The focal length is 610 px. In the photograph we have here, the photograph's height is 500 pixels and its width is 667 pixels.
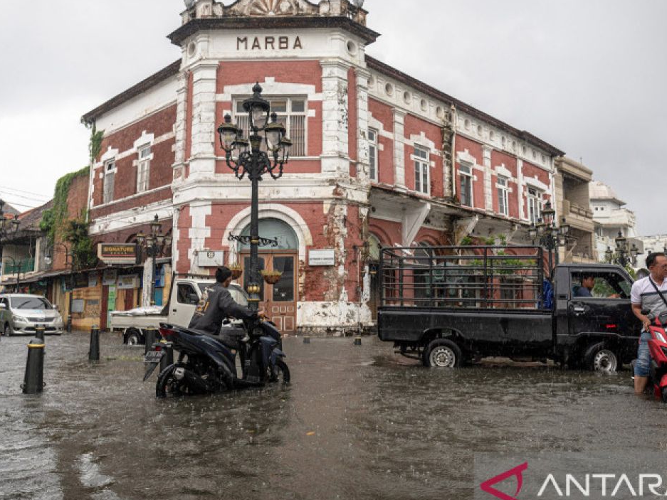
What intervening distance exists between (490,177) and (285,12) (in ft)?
45.4

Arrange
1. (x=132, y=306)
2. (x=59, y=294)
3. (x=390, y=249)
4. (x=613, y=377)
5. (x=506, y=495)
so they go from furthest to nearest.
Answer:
(x=59, y=294), (x=132, y=306), (x=390, y=249), (x=613, y=377), (x=506, y=495)

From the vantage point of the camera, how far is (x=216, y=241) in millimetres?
20459

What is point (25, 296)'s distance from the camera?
79.3 feet

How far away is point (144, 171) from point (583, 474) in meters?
24.3

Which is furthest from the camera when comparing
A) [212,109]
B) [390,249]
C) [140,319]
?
[212,109]

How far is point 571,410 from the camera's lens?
6279 millimetres

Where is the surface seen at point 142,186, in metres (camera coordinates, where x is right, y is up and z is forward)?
(-8.11, 2.70, 25.89)

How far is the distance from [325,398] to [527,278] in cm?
467

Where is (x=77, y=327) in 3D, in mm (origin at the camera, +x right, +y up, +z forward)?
(-12199, -3688, 29126)

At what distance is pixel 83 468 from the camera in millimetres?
4302

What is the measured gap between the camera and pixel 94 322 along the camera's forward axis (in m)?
27.7

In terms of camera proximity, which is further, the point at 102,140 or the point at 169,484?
the point at 102,140

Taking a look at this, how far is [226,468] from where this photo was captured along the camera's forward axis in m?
4.21

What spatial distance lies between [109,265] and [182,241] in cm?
750

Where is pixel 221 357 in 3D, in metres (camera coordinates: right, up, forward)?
(-1.38, -1.33, 7.53)

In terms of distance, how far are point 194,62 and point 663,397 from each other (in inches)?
740

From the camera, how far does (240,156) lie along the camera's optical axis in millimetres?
11657

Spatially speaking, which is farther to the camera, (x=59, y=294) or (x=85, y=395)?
(x=59, y=294)

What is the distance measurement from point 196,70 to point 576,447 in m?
19.4

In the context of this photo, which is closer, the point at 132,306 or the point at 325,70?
the point at 325,70

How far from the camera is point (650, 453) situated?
4446 mm

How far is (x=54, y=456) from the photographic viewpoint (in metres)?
4.63
